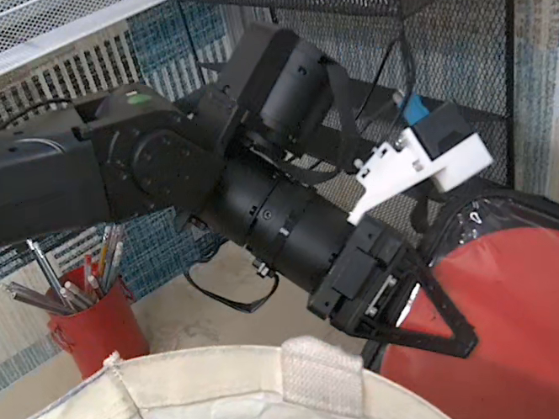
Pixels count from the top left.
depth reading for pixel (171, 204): 0.341 metres.
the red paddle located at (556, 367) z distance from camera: 0.369 metres.
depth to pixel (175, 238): 0.877 metres.
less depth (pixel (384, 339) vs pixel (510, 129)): Pixel (384, 339).
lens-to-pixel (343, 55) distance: 0.725 metres.
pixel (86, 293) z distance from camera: 0.615 metres.
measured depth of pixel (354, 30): 0.698 metres.
